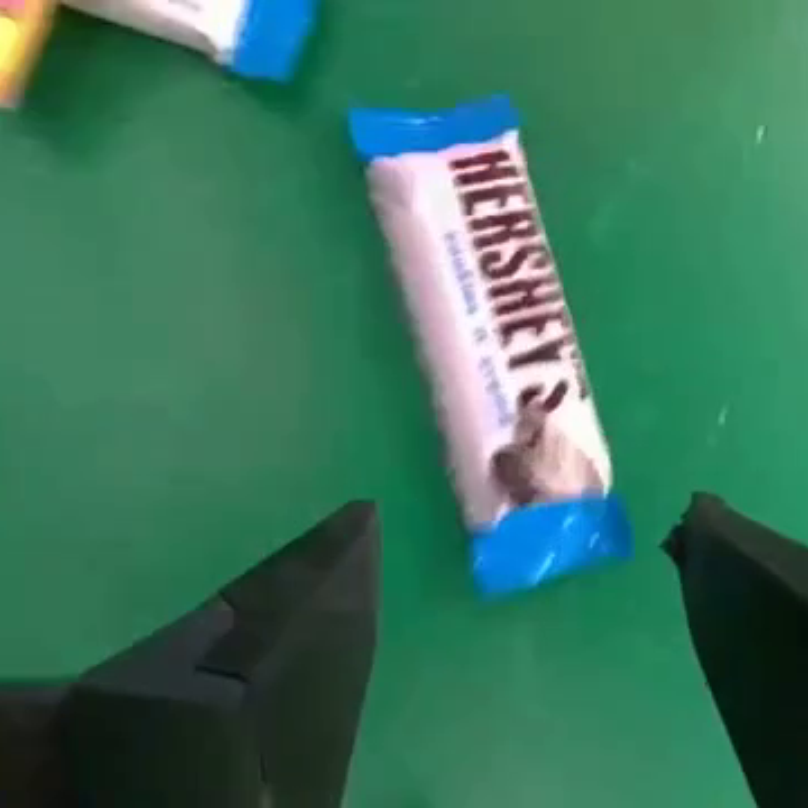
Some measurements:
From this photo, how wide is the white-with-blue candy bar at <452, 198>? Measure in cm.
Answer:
Around 2.8 cm.
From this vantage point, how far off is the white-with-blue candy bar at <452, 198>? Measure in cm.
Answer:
Around 13.1 cm.
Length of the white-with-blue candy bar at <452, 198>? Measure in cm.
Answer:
Around 8.9 cm.
